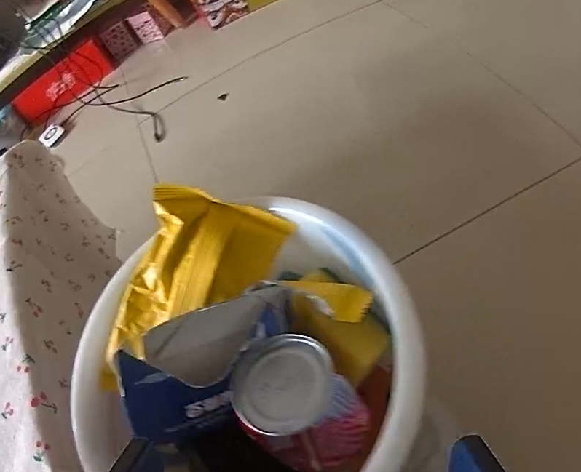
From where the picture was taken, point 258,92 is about 0.830 metres away.
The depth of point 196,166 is 0.767 metres.
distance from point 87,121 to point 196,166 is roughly 0.445 metres
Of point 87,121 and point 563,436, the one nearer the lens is point 563,436.
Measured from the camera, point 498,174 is 0.579 metres away.
